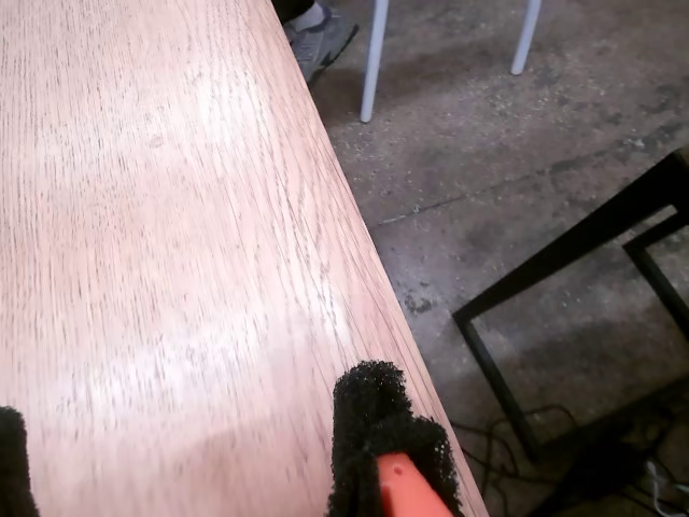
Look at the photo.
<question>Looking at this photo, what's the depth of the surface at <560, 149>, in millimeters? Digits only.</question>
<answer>827</answer>
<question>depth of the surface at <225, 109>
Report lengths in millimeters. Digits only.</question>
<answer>193</answer>
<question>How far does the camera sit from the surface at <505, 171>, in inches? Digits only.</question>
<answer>32.2</answer>
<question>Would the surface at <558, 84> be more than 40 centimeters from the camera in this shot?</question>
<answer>Yes.</answer>
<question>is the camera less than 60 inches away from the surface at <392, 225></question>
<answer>Yes.</answer>
